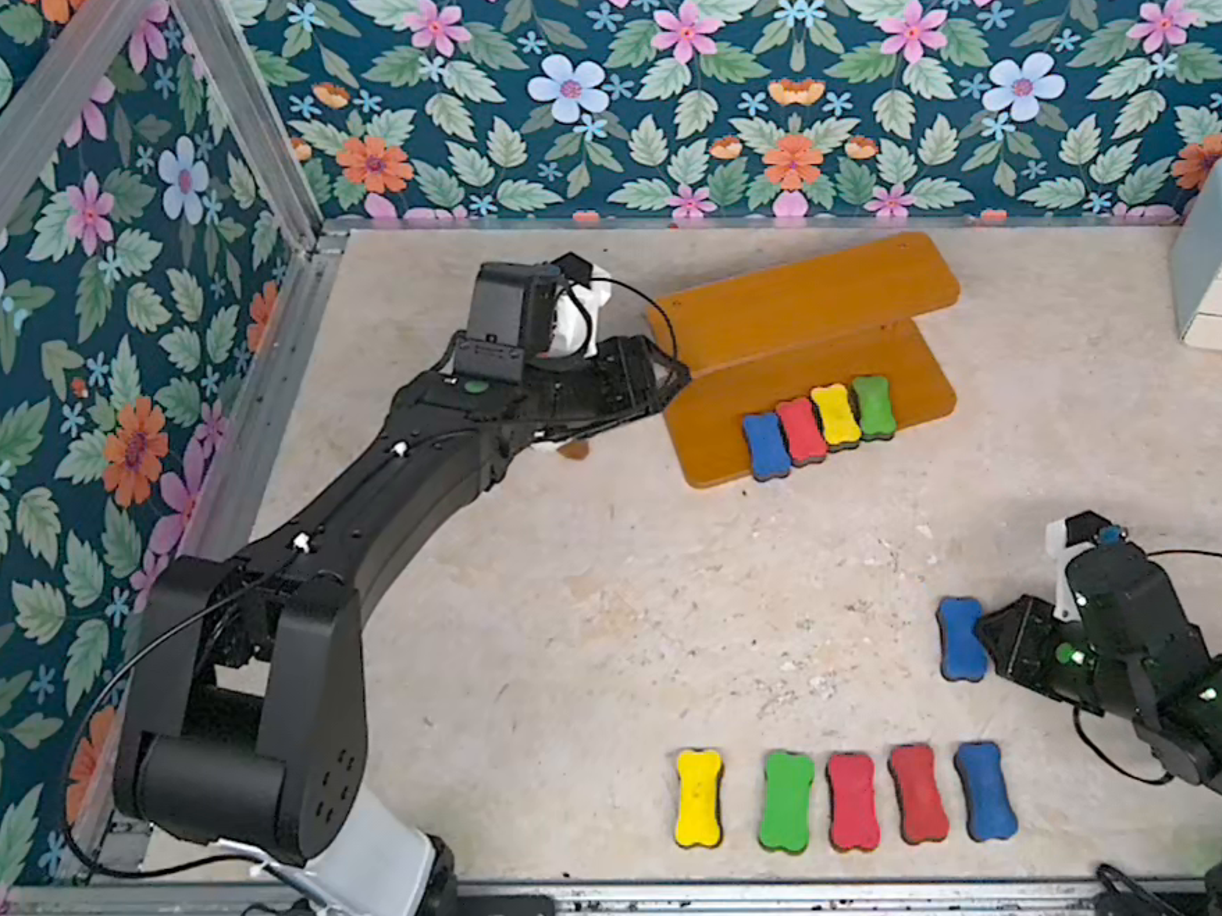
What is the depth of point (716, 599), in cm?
93.1
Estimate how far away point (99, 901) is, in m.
0.788
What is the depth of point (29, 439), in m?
0.825
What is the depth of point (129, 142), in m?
0.943
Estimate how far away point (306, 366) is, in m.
1.107
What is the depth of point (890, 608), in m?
0.928
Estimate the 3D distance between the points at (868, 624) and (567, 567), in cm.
28.4
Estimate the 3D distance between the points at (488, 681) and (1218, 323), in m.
0.808
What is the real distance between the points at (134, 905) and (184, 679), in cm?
49.2
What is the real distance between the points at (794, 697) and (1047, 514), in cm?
30.8
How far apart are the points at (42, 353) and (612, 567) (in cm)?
51.1
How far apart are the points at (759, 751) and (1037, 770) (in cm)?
23.0
